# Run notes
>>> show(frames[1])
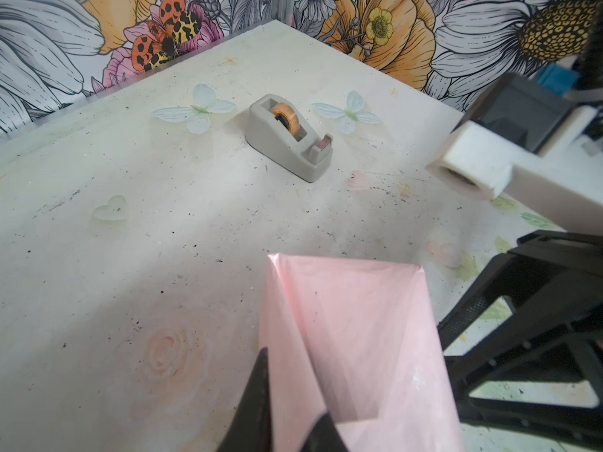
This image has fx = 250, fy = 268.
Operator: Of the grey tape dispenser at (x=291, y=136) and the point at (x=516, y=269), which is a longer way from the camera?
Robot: The grey tape dispenser at (x=291, y=136)
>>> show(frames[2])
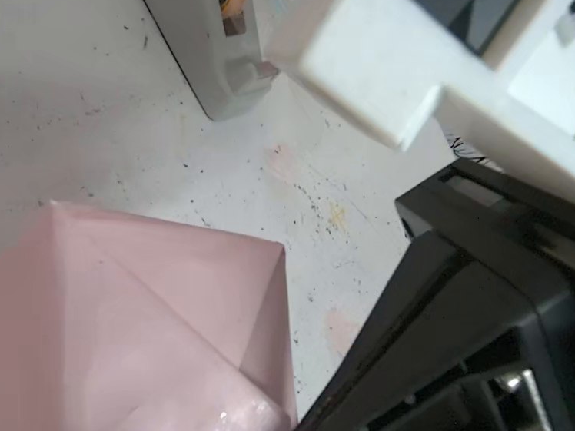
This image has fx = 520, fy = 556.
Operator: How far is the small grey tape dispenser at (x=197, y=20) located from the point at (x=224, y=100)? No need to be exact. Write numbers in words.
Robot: Five centimetres
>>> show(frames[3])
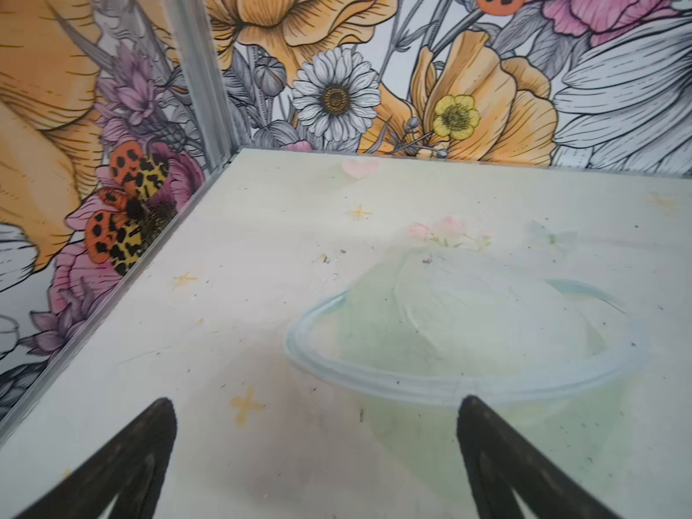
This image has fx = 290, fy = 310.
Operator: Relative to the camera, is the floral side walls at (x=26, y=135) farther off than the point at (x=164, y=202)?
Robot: No
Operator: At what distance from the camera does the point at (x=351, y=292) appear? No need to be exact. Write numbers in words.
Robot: Twenty-six centimetres
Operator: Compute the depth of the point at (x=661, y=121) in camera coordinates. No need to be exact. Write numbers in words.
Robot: Thirty-eight centimetres
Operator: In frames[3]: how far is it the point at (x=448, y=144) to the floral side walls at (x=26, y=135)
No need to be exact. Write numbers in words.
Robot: Forty-eight centimetres
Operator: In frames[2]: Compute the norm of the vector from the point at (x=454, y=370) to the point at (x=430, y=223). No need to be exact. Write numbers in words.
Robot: Four centimetres
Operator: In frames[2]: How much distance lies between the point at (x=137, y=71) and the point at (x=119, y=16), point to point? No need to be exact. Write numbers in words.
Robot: Four centimetres
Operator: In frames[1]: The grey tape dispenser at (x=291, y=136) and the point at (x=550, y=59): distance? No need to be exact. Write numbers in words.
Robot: Forty-seven centimetres
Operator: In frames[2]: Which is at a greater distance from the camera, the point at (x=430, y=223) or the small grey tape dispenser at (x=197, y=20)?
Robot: The small grey tape dispenser at (x=197, y=20)
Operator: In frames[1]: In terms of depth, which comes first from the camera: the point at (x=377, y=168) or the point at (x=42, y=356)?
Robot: The point at (x=42, y=356)
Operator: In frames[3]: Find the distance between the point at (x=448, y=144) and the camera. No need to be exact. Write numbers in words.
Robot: Forty-four centimetres
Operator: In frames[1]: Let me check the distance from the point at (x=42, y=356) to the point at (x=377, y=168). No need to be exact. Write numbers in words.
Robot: Forty centimetres
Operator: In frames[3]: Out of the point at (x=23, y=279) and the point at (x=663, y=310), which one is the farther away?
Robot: The point at (x=663, y=310)
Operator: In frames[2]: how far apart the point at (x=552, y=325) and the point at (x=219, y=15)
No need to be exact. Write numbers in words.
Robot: Twenty-nine centimetres
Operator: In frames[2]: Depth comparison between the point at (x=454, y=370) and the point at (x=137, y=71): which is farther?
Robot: The point at (x=137, y=71)
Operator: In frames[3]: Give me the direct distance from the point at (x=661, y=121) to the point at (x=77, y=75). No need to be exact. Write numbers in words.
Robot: Sixty-four centimetres
